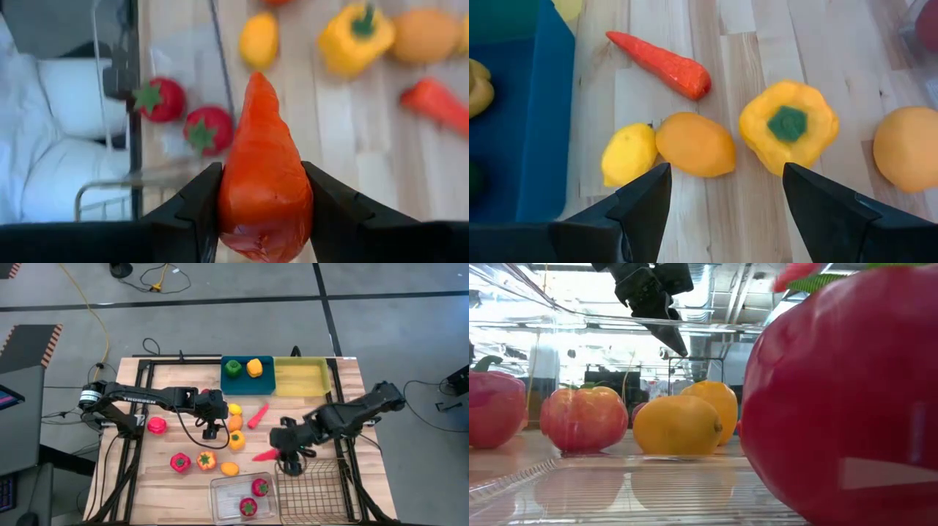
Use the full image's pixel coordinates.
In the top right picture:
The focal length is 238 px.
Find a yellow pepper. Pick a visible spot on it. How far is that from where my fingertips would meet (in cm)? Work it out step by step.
Where the fingertips would meet: pixel (727, 175), depth: about 11.0 cm
Yellow pepper: pixel (789, 125), depth: about 18.0 cm
Ahead = object depth - fingertip depth = 18.0 - 11.0 = 7.0 cm
Right of the fingertips: about 5.3 cm
Down from the fingertips: about -2.6 cm
Straight-line distance = sqrt(ahead^2 + right^2 + down^2) = sqrt(7.0^2 + 5.3^2 + (-2.6)^2) = 9.2 cm
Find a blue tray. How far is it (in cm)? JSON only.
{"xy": [535, 110], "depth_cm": 21.4}
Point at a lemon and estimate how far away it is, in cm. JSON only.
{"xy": [628, 152], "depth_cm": 21.7}
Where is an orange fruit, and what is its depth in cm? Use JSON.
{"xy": [697, 143], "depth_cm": 20.5}
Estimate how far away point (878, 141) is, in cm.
22.2
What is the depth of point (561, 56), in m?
0.268
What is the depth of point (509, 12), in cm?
27.5
